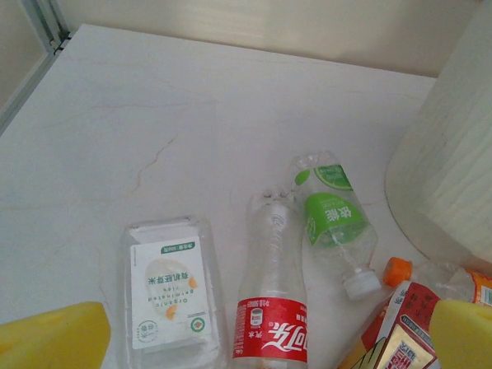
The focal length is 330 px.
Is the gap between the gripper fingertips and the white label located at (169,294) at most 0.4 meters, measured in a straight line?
Yes
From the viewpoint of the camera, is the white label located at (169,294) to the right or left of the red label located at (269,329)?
Left
